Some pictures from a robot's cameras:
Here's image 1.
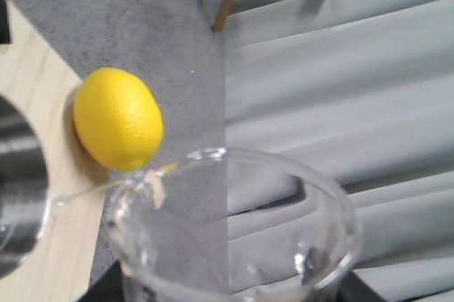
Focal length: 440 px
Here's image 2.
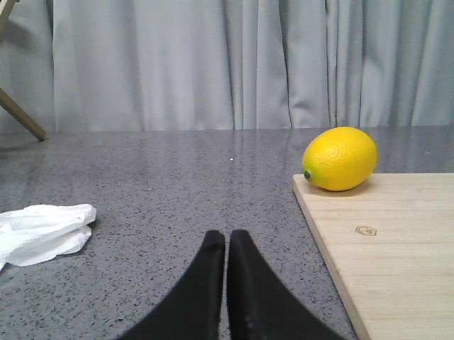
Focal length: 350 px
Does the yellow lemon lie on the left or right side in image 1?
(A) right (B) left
B

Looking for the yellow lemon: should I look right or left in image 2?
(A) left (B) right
B

